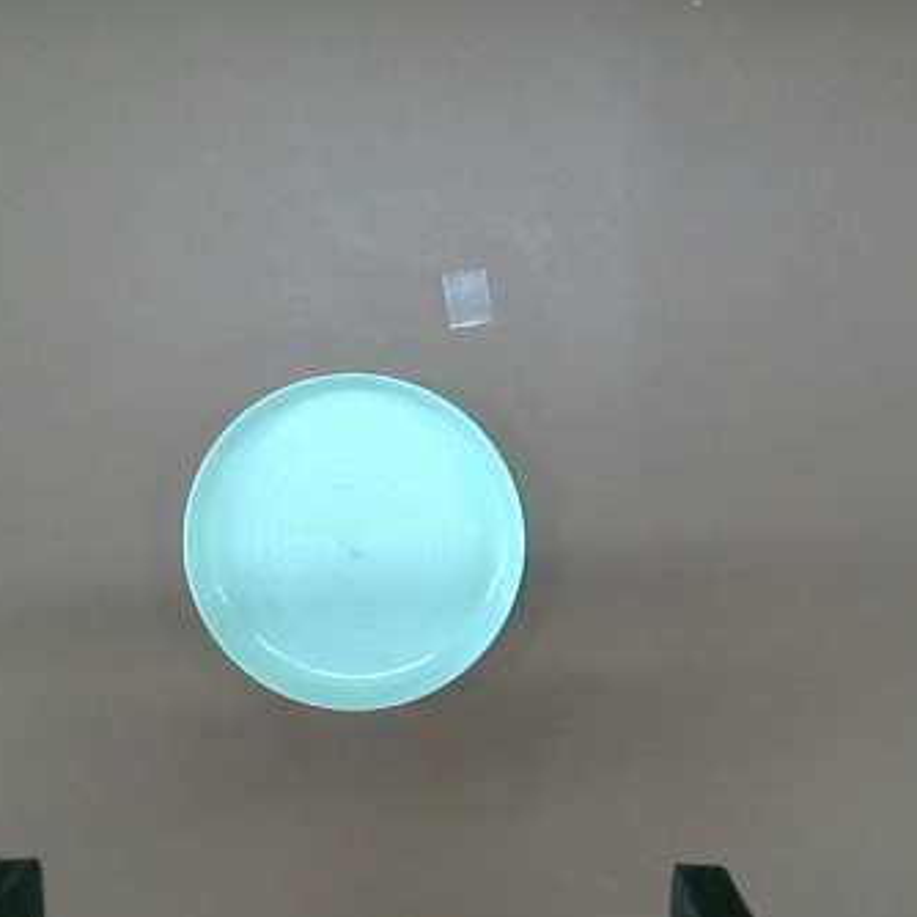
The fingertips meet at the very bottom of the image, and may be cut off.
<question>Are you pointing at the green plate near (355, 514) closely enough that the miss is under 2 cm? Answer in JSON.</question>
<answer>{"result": false}</answer>
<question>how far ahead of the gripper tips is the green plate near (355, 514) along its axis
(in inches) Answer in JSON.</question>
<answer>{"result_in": 16.9}</answer>
